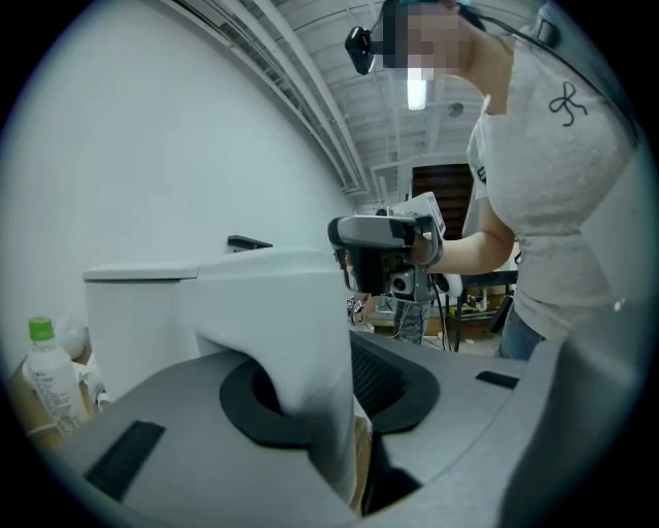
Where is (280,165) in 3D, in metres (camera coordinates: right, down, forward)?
(-0.420, -0.824, 1.158)

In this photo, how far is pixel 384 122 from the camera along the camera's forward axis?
5.031 ft

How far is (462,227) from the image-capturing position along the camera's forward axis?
288.6 centimetres

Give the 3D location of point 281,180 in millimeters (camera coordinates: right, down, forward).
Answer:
(-405, -682, 1177)

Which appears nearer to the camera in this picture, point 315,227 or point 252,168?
point 252,168

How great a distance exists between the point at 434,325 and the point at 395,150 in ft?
8.684

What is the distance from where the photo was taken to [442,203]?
265.2 centimetres

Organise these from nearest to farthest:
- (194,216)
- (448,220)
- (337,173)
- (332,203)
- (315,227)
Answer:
(194,216) → (315,227) → (332,203) → (337,173) → (448,220)

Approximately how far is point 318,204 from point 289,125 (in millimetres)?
926

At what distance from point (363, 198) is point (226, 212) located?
10.547ft

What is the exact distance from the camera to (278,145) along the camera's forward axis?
112.5 cm

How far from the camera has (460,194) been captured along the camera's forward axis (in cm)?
236.1

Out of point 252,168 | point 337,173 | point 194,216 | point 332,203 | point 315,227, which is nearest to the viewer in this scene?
point 194,216

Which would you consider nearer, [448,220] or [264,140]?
[264,140]

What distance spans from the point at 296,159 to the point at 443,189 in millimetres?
2698

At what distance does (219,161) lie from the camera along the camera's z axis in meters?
0.675

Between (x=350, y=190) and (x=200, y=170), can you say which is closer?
(x=200, y=170)

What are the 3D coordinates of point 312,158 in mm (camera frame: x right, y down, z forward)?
(-217, -1274, 1680)

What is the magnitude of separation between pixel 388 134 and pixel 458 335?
265.7cm

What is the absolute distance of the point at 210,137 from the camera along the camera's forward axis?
59.5 cm

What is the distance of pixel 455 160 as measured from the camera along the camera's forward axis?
180.2cm

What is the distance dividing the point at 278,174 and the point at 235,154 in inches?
16.33

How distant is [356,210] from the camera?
11.895 ft
